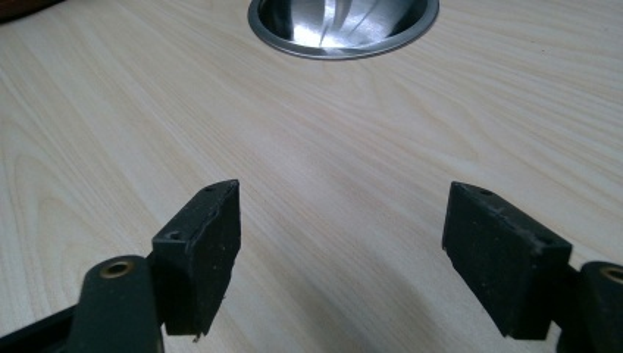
Does point [398, 303] appear deeper in the image than point [155, 146]?
[1] Yes
[2] No
[2] No
How far is point [218, 199] from me, looking through this camera?
[1] 0.081 m
[2] 0.115 m
[3] 0.057 m
[4] 0.040 m
[1] 0.081 m
Next, the distance between point [506, 216] and point [106, 41].
[1] 2.575 m
[2] 0.607 m
[3] 1.250 m
[4] 0.295 m
[4] 0.295 m
From the camera, how far is point [456, 162]?
[1] 0.056 m
[2] 0.094 m
[3] 0.156 m
[4] 0.034 m
[3] 0.156 m
point [506, 216] further than 0.052 m from cam
[1] No
[2] Yes
[2] Yes
